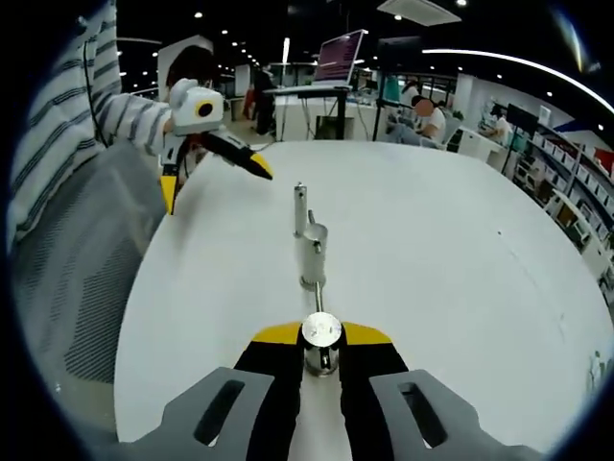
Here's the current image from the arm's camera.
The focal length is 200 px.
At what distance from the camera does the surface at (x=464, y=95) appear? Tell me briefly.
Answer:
Approximately 3.313 meters.
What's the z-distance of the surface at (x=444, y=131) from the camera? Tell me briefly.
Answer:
About 1.650 meters.
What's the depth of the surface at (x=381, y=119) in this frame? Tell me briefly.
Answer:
Roughly 1.868 meters from the viewpoint.
